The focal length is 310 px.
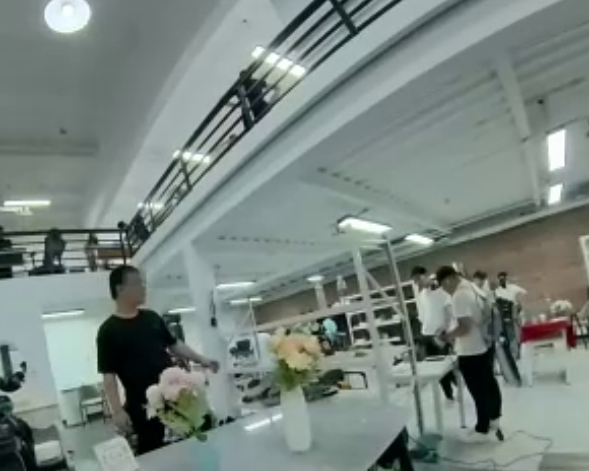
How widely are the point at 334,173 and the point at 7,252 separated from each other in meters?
5.28

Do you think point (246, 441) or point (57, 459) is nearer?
point (57, 459)

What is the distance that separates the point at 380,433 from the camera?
0.76 m

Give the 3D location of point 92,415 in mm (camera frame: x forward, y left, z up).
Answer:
(4094, 3641, -3169)

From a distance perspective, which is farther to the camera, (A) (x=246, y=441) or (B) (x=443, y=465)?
(B) (x=443, y=465)

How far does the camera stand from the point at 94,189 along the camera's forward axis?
23.036 ft

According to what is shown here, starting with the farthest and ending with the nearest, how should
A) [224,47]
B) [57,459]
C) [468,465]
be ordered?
[224,47], [468,465], [57,459]

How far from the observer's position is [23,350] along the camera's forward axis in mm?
2446

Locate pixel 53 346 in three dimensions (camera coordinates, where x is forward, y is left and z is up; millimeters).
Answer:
(4288, 4450, -1847)

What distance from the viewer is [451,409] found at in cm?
332.3

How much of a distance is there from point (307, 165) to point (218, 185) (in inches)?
38.65

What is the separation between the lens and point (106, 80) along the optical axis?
4826mm

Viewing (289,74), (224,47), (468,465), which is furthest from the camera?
(224,47)

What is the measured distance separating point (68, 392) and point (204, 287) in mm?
3605

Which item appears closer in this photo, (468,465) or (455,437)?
(468,465)

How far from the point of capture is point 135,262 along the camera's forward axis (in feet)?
15.63

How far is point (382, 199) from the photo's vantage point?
456.0 centimetres

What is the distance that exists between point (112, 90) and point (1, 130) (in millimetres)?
2439

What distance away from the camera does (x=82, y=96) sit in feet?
16.05

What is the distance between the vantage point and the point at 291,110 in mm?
2522

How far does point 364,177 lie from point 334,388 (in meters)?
2.49

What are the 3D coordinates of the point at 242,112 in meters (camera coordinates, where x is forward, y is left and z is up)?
(3.308, 0.496, 1.316)

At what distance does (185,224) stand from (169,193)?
4.110 feet
